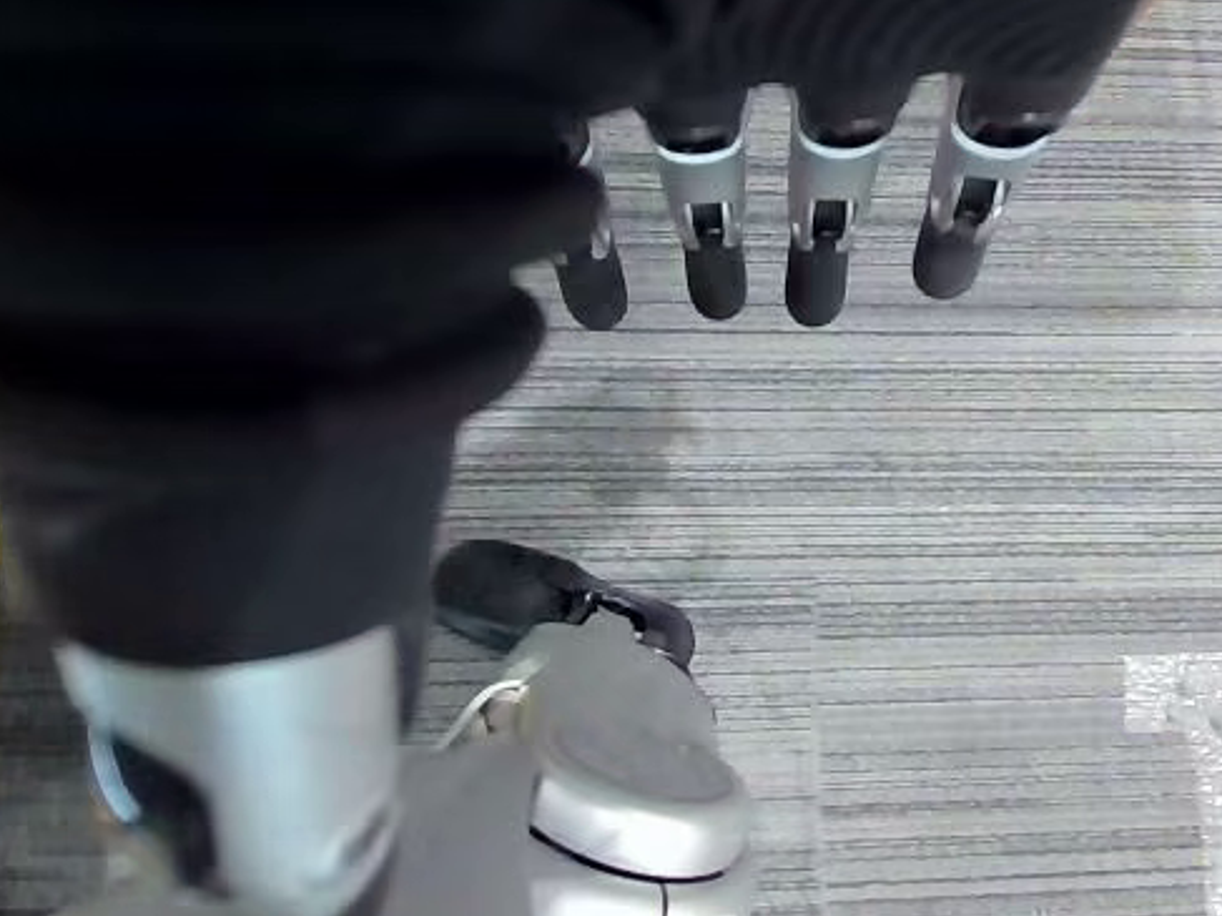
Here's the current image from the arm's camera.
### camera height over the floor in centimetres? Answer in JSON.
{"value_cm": 58.0}

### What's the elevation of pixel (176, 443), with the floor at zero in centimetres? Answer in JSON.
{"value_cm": 52.4}

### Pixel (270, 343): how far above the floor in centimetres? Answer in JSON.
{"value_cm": 52.7}

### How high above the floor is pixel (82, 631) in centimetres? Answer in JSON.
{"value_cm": 51.0}

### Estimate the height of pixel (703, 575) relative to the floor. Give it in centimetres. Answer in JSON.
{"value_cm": 0.0}

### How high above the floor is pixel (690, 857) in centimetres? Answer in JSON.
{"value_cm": 34.2}

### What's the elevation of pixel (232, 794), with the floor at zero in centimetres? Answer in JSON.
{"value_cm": 46.1}

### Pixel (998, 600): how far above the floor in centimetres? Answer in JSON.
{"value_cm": 0.0}

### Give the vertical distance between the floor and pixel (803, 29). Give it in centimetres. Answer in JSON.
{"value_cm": 52.1}

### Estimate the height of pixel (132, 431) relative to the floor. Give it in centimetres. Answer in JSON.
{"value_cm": 52.6}

